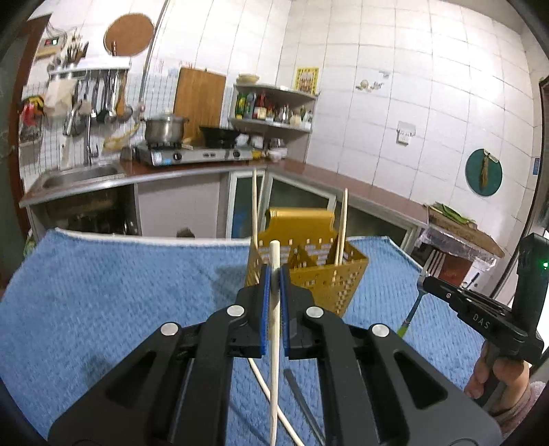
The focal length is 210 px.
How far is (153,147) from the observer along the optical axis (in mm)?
1018

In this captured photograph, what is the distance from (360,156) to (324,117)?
47.9 centimetres

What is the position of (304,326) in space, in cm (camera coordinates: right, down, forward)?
(1.2, 4.2, 7.5)

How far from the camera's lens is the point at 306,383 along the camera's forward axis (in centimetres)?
20.8

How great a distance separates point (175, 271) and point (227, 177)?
994 millimetres

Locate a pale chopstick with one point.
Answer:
(273, 339)

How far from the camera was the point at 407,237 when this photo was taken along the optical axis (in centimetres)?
95.7

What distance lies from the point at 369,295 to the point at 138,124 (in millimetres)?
1563

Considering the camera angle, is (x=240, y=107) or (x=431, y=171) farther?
(x=240, y=107)

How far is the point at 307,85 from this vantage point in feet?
5.620

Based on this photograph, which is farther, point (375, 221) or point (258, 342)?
point (375, 221)

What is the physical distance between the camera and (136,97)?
1.021 m

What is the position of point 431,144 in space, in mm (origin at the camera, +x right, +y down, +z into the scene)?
(1164, -551, 1185)

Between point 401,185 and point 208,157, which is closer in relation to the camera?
point 208,157

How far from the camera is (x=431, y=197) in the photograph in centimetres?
127.3

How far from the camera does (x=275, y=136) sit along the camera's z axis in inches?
79.11

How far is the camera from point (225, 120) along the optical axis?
169.7cm

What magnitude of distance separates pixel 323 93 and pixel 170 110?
1.305 metres
